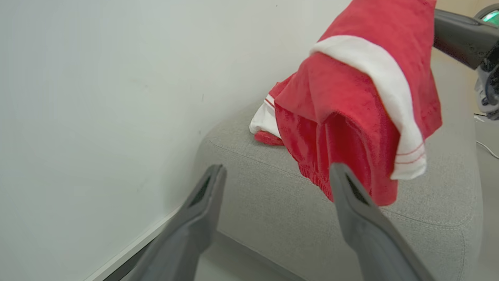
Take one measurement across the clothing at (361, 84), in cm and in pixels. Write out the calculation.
Real size: about 9.2 cm
Edges: (316, 43), (423, 140)
Size in the image = sqrt((423 - 316)^2 + (140 - 43)^2) = 144 px
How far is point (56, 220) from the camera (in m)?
0.458
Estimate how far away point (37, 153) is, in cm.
40.6
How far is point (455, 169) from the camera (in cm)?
43.9
